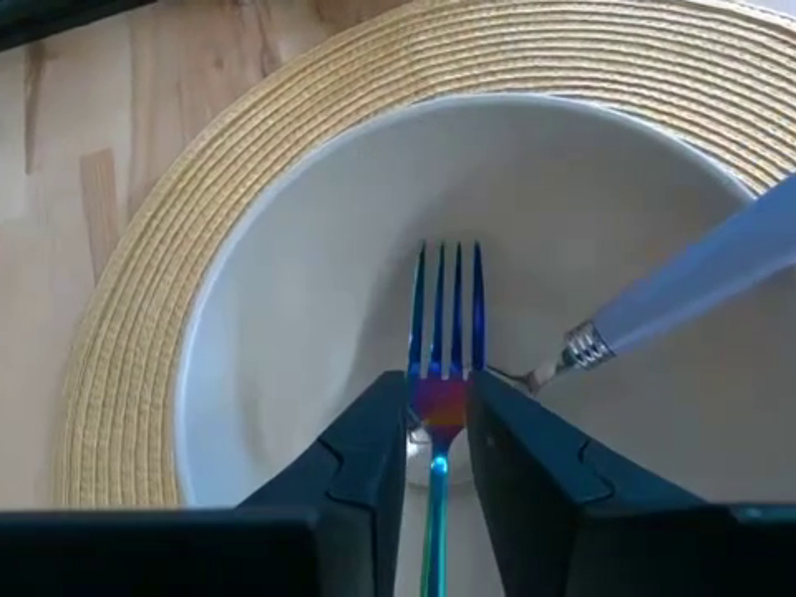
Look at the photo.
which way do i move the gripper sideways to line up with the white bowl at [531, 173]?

right

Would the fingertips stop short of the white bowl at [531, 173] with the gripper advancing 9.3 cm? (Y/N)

N

